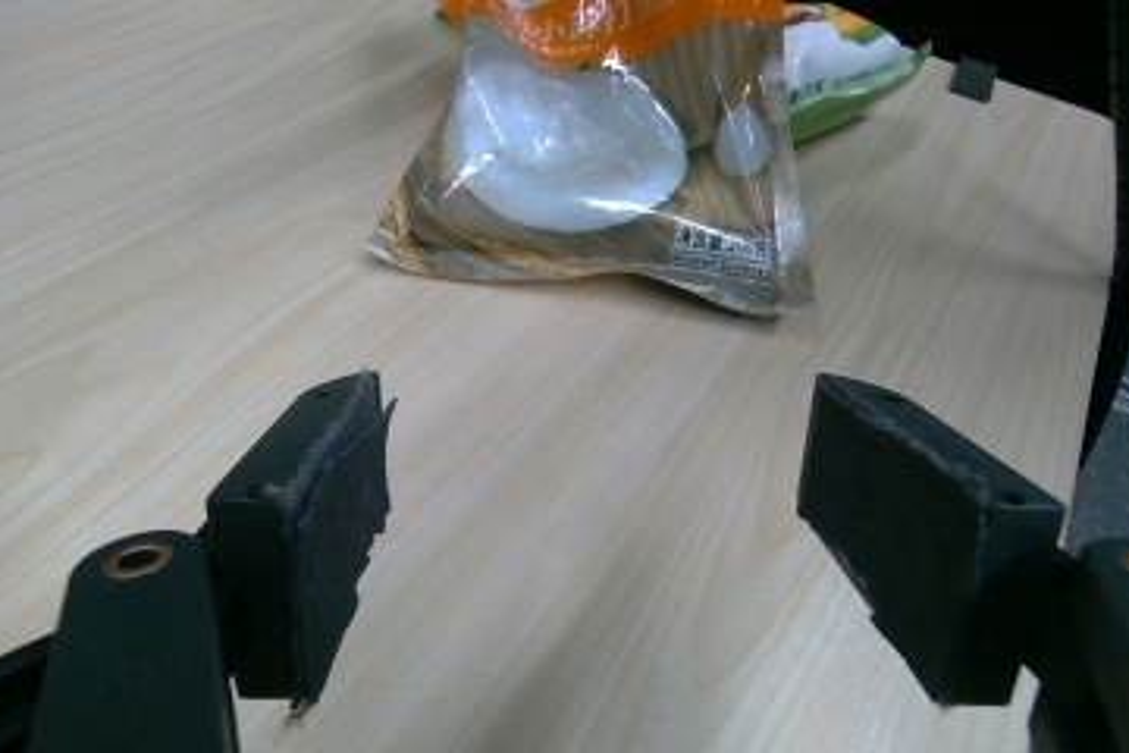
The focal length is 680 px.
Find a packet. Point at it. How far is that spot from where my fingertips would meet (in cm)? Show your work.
Where the fingertips would meet: at (598, 415), depth ≈ 11.2 cm
Packet: at (603, 164), depth ≈ 23.0 cm
Ahead = object depth − fingertip depth = 23.0 − 11.2 = 11.8 cm
Right of the fingertips ≈ 1.3 cm
Down from the fingertips ≈ -7.8 cm
Total distance = √(ahead² + right² + down²) = √(11.8² + 1.3² + (-7.8)²) = 14.2 cm
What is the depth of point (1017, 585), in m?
0.069
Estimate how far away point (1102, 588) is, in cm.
6.1
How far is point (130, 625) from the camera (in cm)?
5.8
